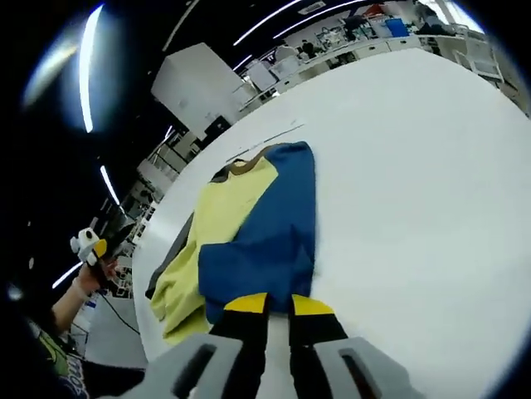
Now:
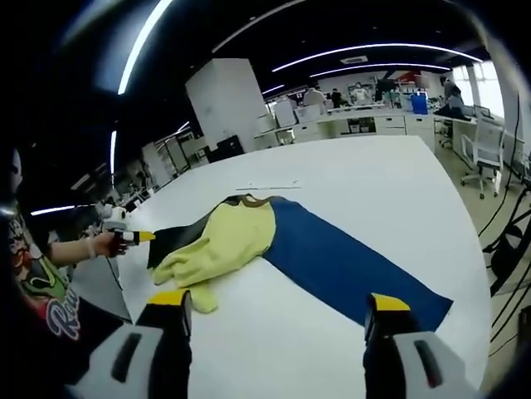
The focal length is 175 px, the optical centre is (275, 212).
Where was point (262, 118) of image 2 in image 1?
[239, 89]
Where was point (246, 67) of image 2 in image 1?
[205, 51]
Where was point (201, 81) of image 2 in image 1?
[164, 81]
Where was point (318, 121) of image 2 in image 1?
[298, 72]
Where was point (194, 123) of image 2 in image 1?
[175, 122]
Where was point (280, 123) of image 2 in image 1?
[259, 87]
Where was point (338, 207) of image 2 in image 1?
[371, 127]
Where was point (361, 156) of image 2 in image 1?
[364, 74]
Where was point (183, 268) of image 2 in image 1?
[171, 297]
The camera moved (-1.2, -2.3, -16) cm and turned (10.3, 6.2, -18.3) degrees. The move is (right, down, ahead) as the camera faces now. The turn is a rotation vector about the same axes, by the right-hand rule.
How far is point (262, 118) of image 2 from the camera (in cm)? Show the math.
Same point in image 1: (239, 89)
Lens distortion: too large to triangulate
Depth ≈ 244.0 cm
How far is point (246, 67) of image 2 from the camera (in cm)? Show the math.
Same point in image 1: (205, 51)
Lens distortion: too large to triangulate
Depth ≈ 261.4 cm
